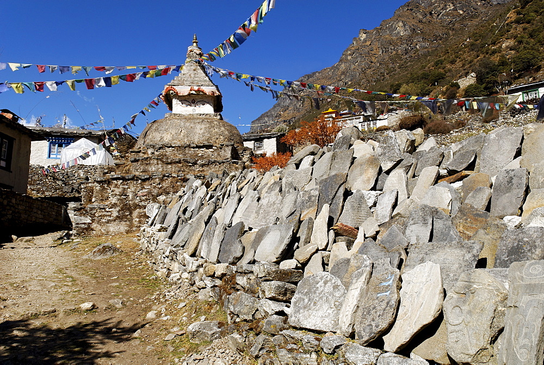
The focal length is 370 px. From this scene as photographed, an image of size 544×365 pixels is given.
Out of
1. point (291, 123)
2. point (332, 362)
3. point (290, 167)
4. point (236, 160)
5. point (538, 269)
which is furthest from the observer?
point (291, 123)

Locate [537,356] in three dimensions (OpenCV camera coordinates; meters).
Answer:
(1.67, 1.09, 2.32)

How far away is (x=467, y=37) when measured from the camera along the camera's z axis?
207ft

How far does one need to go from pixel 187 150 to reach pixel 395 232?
12.2m

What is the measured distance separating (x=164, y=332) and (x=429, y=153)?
444cm

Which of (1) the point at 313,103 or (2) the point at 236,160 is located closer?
(1) the point at 313,103

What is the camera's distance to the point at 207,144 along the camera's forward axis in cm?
1491

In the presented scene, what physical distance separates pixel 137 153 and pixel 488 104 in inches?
499

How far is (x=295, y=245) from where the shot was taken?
4730 millimetres

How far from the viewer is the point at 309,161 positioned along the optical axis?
6.69 m

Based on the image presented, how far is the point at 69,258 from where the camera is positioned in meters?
9.52

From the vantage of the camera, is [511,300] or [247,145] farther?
[247,145]

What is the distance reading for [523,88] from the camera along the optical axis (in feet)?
98.0

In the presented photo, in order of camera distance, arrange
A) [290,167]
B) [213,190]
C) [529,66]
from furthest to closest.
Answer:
1. [529,66]
2. [213,190]
3. [290,167]

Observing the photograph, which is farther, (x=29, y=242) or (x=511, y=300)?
(x=29, y=242)

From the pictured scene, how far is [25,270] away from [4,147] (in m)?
11.0

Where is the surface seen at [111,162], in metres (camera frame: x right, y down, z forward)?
(-10.73, -1.35, 24.75)

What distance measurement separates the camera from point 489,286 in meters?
2.69

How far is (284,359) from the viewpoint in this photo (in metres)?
3.47

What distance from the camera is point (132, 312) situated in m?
5.95

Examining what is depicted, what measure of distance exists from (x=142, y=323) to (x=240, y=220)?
7.06ft

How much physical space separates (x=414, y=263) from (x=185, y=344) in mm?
2970

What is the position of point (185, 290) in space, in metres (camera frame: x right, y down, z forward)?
(-1.48, 1.84, 6.29)
